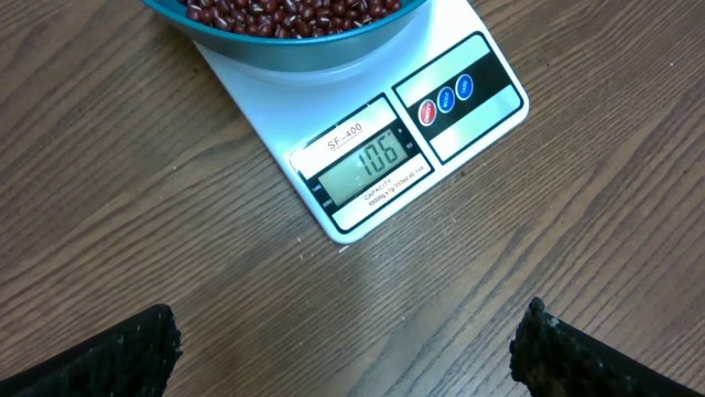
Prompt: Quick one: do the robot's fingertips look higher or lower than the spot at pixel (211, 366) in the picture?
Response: higher

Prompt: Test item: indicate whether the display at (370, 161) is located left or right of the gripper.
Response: right

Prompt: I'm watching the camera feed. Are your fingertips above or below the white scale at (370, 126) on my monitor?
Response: below

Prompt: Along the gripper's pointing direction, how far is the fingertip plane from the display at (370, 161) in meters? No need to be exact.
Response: 0.13

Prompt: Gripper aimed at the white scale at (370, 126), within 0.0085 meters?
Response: nope

